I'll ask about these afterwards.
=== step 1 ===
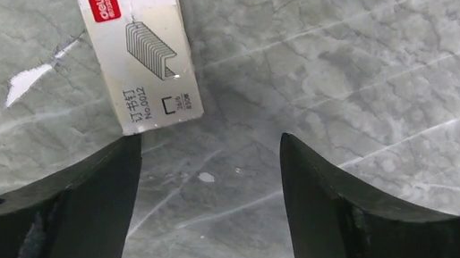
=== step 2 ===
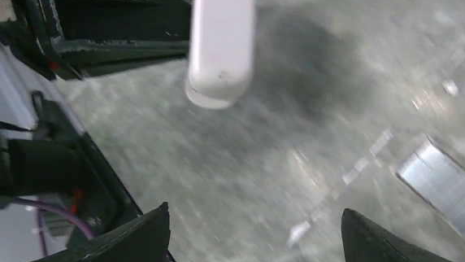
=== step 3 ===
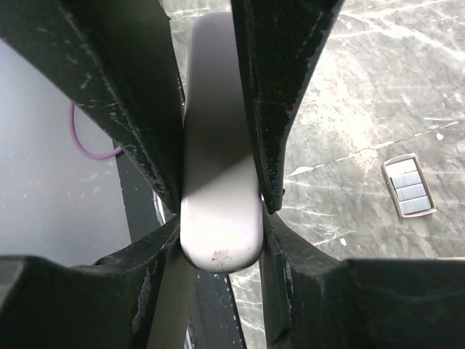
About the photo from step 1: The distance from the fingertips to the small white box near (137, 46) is 5.2 cm.
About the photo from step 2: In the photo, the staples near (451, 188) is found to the right of the gripper.
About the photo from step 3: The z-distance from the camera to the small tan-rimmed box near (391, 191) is 28.6 cm.
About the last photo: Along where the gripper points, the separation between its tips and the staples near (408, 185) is 8.8 cm.
